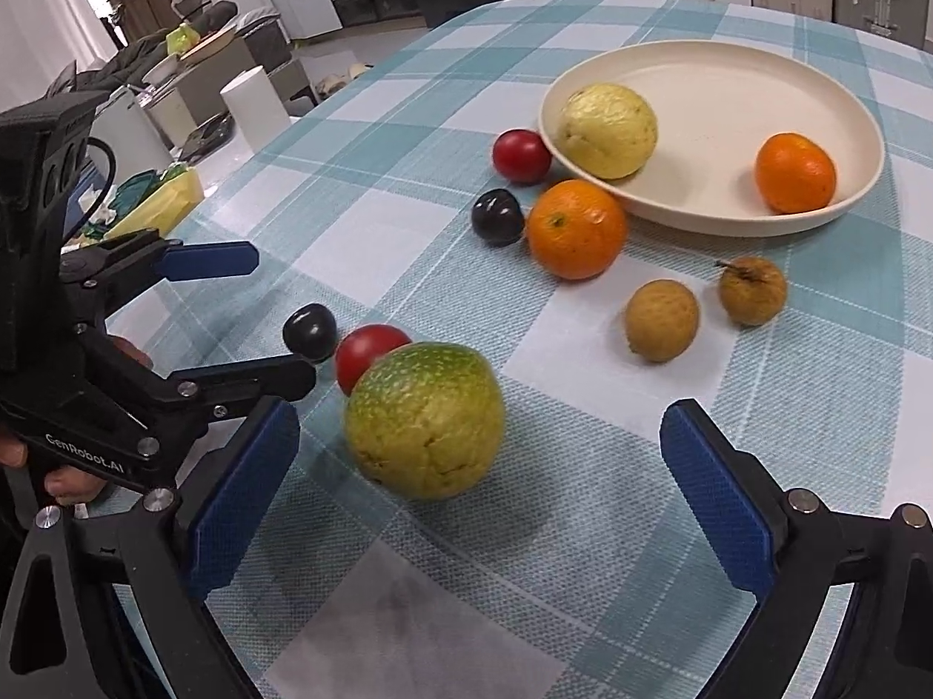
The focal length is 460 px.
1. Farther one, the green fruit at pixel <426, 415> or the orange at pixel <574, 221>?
The orange.
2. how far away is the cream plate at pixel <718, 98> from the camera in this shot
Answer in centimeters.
24.7 cm.
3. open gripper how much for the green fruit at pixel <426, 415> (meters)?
0.046 m.
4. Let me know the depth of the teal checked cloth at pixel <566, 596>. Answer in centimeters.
11.0 cm.
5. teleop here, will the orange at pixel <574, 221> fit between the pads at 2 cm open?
Nope.
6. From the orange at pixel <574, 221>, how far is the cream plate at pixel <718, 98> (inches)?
6.8 in.
